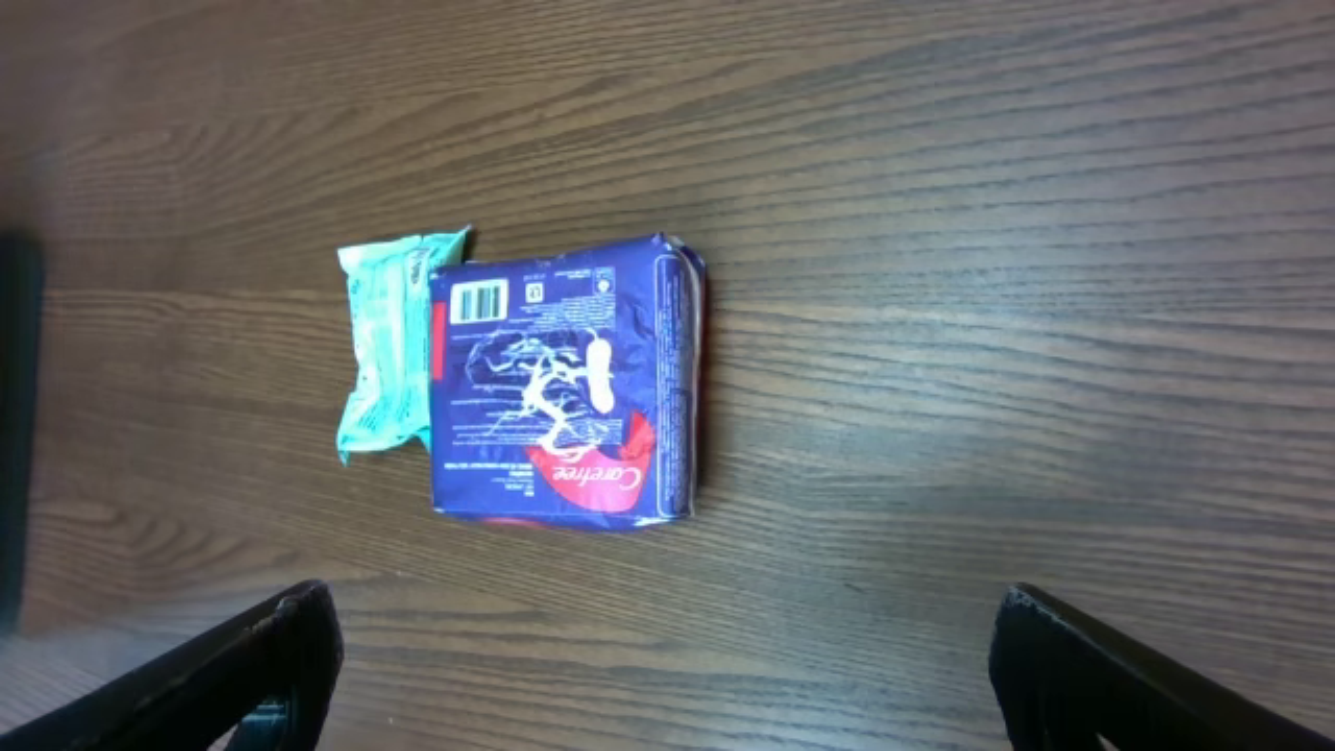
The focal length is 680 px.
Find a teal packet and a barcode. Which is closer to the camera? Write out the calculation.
Teal packet: pixel (386, 268), depth ≈ 37.5 cm
Barcode: pixel (480, 299), depth ≈ 31.1 cm
Depths: 31.1 < 37.5
Closer to the camera: barcode
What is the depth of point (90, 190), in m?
0.54
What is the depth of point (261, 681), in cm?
7.9
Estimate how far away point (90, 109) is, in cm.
54.5
